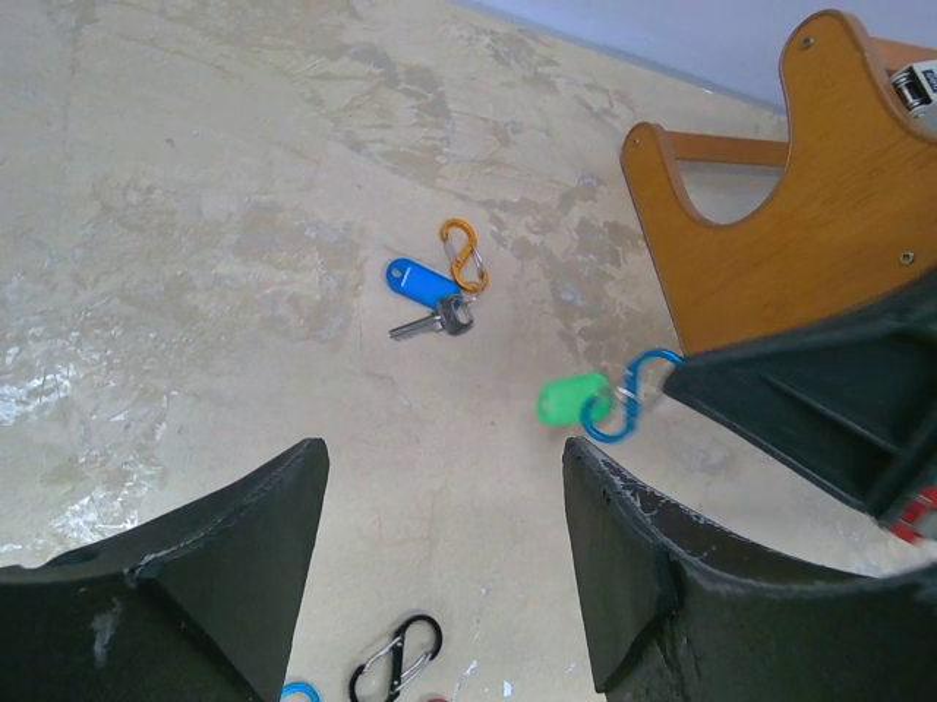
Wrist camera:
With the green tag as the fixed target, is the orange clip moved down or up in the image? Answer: down
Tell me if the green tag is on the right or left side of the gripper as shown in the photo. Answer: right
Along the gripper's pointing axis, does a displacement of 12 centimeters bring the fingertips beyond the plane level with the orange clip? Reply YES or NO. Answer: NO
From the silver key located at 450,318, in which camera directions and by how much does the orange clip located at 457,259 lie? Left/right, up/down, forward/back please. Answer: 0.4 centimeters right, 3.8 centimeters up, 1.6 centimeters forward
